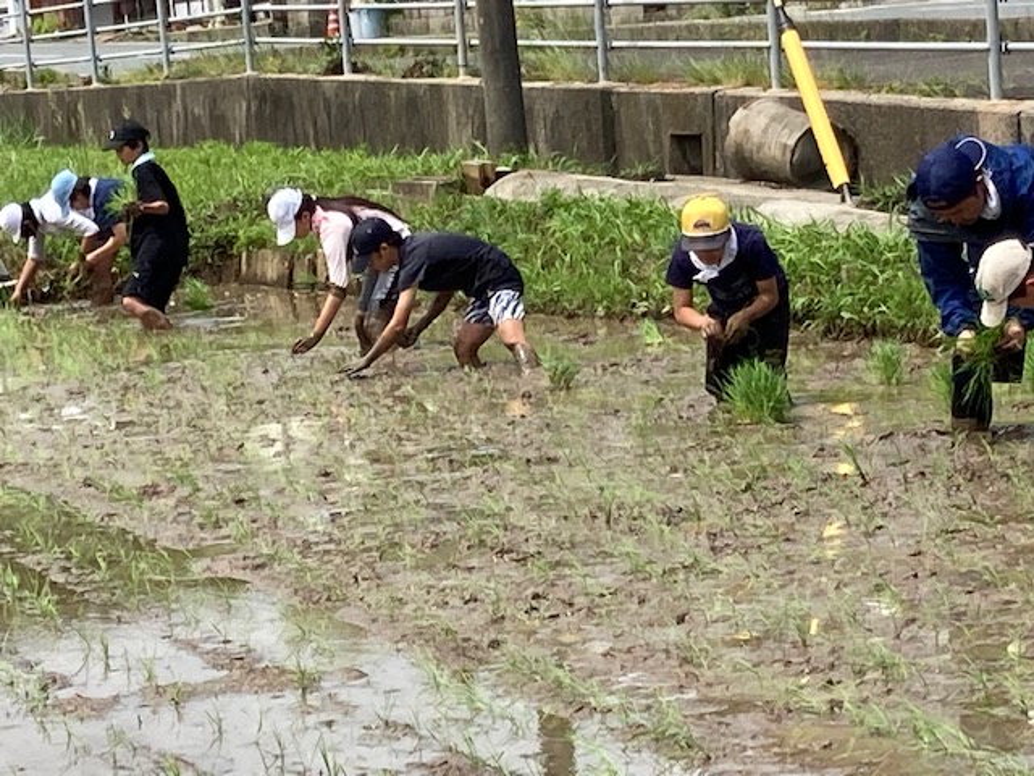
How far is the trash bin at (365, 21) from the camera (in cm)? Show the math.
Edges: (349, 23), (386, 23)
True span ≈ 33.1 cm
Span in pixels = 386 - 349 = 37 px
Focal length ≈ 2220 px
Depth = focal length × true span / span in pixels = 2220 × 33.1 / 37 = 1986.0 cm
